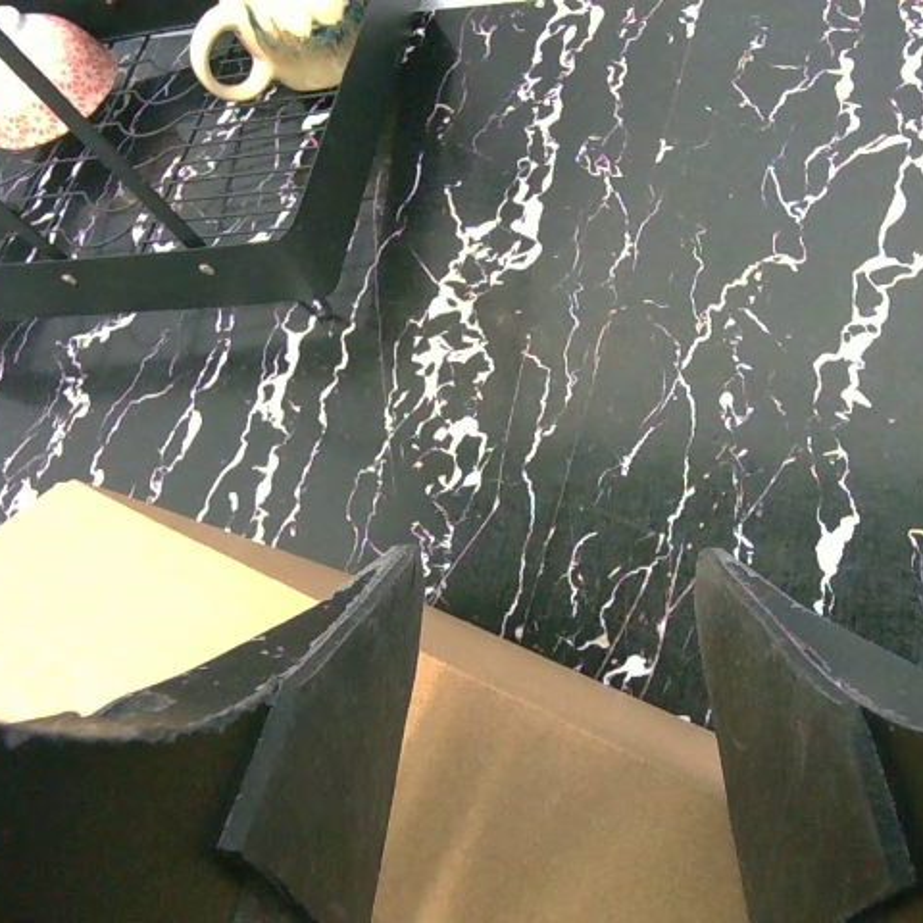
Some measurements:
What is the fingertip distance to the cardboard near (554, 798)? No need to be exact. 0.04 meters
